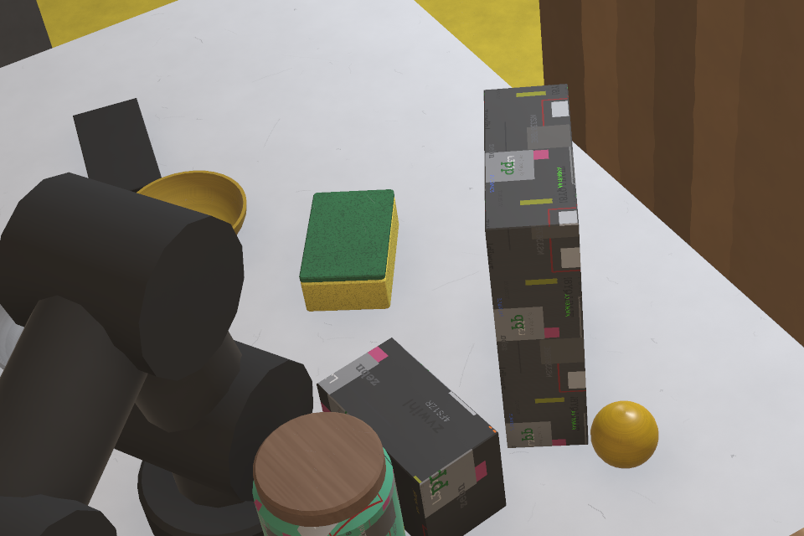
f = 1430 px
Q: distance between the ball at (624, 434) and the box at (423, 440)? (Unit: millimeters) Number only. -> 143
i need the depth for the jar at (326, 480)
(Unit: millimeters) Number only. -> 866
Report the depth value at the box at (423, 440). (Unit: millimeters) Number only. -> 948
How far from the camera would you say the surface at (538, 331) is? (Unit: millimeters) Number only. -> 953
